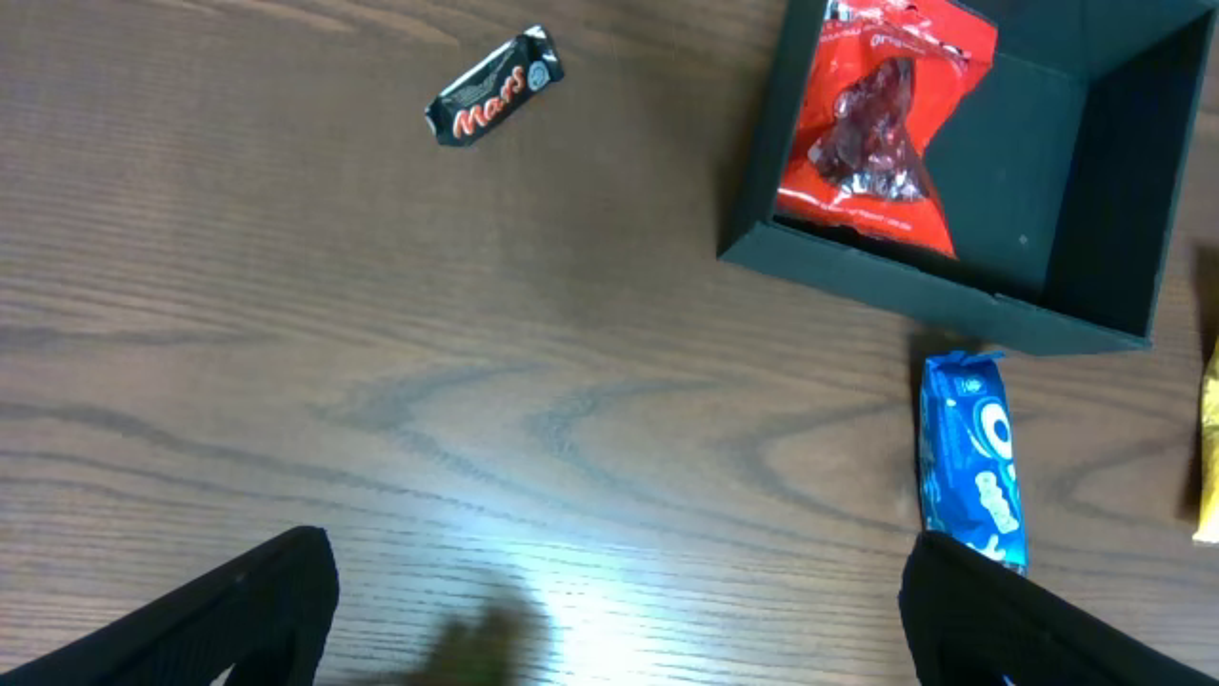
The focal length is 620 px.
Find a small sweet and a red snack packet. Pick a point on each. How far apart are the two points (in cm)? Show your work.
Small sweet: pixel (519, 69), depth ≈ 33.6 cm
Red snack packet: pixel (903, 50), depth ≈ 32.9 cm
Gap in the image plane ≈ 20.7 cm
Depth gap = 33.6 - 32.9 = 0.7 cm
Straight-line distance = √(gap in the image plane² + depth gap²) = √(20.7² + 0.7²) = 20.7 cm
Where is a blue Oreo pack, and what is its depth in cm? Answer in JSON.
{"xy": [966, 458], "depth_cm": 32.3}
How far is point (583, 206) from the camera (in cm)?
35.7
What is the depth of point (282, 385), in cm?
33.8
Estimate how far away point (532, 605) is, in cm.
33.9
